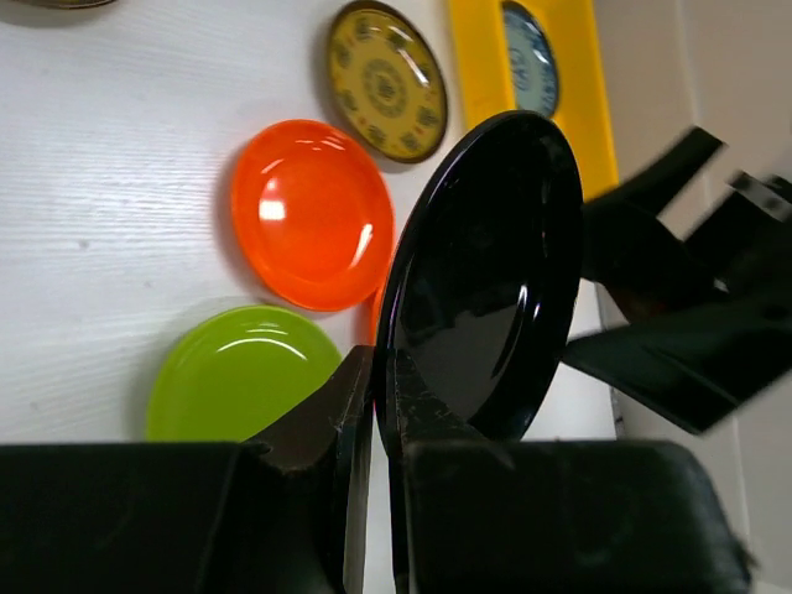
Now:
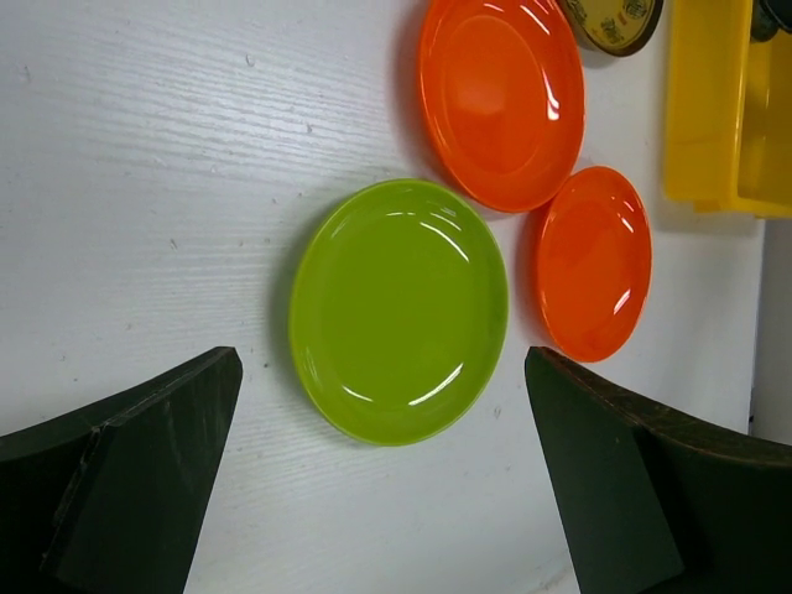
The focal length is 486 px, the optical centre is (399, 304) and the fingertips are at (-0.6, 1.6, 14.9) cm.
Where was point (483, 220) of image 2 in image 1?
[315, 323]
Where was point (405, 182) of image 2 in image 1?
[236, 310]
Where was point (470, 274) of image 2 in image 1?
[310, 368]
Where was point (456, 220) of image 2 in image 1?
[289, 330]
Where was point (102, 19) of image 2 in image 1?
out of view
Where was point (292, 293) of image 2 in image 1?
[146, 424]
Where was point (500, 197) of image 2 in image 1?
[326, 301]
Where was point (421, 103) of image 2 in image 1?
[241, 244]
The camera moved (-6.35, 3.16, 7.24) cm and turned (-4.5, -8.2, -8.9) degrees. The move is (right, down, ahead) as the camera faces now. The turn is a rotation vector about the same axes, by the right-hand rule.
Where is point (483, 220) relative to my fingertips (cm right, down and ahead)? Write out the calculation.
Same point in image 1: (315, 323)
Lens distortion: small
Corrected for the turn = (315, 323) rotated by (4.5, 8.2, 8.9) degrees = (386, 277)
Disparity in x = 386 - 483 = -97 px
Pixels from centre = 386 - 399 = -13 px
Depth = (focal length × move right - pixels from centre × move ahead) / disparity = (486 × (-6.35) - (-13) × 7.24) / (-97) = (-3086.1 - (-94.12)) / (-97) = -2991.98 / (-97) = 30.8 cm
Right of the camera = (x - centre x) × depth / focal length = (483 - 399) × 30.8 / 486 = 5.3 cm
Down from the camera = (y - centre y) × depth / focal length = (220 - 304) × 30.8 / 486 = -5.3 cm
From the fingertips = (right, down, depth) - fingertips = (5.3, -5.3, 30.8) - (-0.6, 1.6, 14.9) = (5.9, -6.9, 15.9) cm
Would closing now pinch that exact spot? no
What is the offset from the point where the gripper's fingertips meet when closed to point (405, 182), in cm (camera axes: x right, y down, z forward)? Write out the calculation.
Same point in image 1: (236, 310)
Lens distortion: small
Corrected for the turn = (236, 310) rotated by (4.5, 8.2, 8.9) degrees = (314, 253)
Disparity in x = 314 - 405 = -91 px
Pixels from centre = 314 - 399 = -85 px
Depth = (focal length × move right - pixels from centre × move ahead) / disparity = (486 × (-6.35) - (-85) × 7.24) / (-91) = (-3086.1 - (-615.4)) / (-91) = -2470.7 / (-91) = 27.2 cm
Right of the camera = (x - centre x) × depth / focal length = (405 - 399) × 27.2 / 486 = 0.3 cm
Down from the camera = (y - centre y) × depth / focal length = (182 - 304) × 27.2 / 486 = -6.8 cm
From the fingertips = (right, down, depth) - fingertips = (0.3, -6.8, 27.2) - (-0.6, 1.6, 14.9) = (0.9, -8.4, 12.3) cm
Would closing now pinch that exact spot? no
